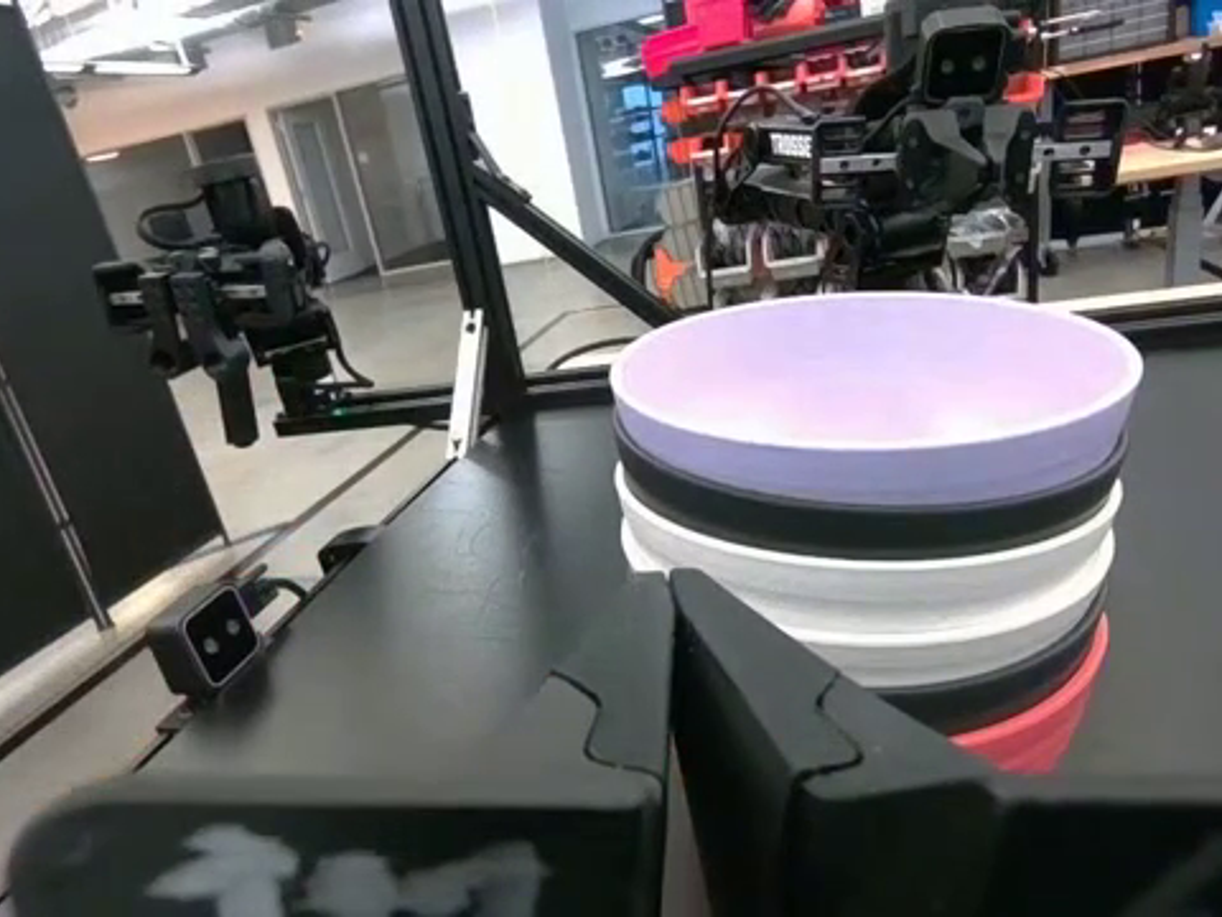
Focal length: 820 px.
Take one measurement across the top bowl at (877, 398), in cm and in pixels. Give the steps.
True span ≈ 12.4 cm
Edge pixels: (617, 399), (1131, 399)
Span in the image = 1131 - 617 = 514 px
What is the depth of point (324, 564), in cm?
57.2
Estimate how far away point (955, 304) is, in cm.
28.3
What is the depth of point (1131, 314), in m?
0.660
